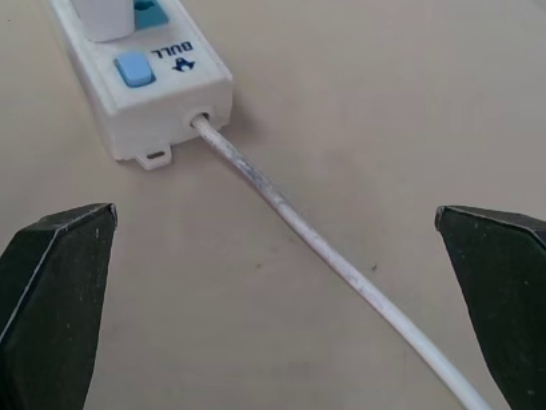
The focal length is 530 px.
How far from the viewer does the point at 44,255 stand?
0.230 feet

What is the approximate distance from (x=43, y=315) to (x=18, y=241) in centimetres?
1.3

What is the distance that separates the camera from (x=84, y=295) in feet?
0.273

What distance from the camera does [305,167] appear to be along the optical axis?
26.9 centimetres

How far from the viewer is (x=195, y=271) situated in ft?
0.741

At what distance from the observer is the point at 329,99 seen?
0.302 meters

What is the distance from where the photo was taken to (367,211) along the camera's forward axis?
259 millimetres

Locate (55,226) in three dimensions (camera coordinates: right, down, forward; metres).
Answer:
(-0.033, 0.003, 0.077)

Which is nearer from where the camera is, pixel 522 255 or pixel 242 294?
pixel 522 255

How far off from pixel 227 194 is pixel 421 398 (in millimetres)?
119

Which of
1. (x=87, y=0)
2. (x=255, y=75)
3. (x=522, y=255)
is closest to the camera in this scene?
(x=522, y=255)

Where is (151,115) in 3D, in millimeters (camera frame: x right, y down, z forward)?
(-53, -39, 227)

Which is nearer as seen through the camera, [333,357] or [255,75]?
[333,357]

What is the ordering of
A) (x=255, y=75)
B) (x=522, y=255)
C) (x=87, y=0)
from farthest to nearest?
(x=255, y=75), (x=87, y=0), (x=522, y=255)

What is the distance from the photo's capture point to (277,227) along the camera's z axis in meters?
0.246

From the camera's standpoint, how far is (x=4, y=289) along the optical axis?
0.211 ft

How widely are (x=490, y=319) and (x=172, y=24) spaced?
8.22 inches

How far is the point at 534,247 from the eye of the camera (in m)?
0.077

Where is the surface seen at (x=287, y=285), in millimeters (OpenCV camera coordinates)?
(6, 34, 230)

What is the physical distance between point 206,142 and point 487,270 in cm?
19.6

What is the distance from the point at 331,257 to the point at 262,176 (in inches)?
2.06
